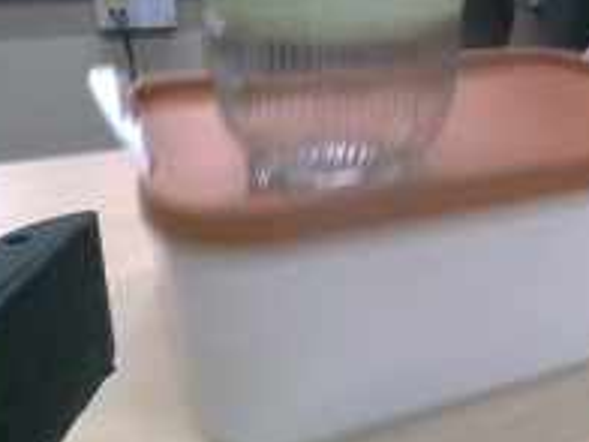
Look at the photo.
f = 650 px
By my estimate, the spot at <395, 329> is 0.219 meters from the camera.
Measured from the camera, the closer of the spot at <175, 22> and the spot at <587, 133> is the spot at <587, 133>.
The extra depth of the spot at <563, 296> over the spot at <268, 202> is 0.056 meters.
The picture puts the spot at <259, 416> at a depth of 0.223 meters.
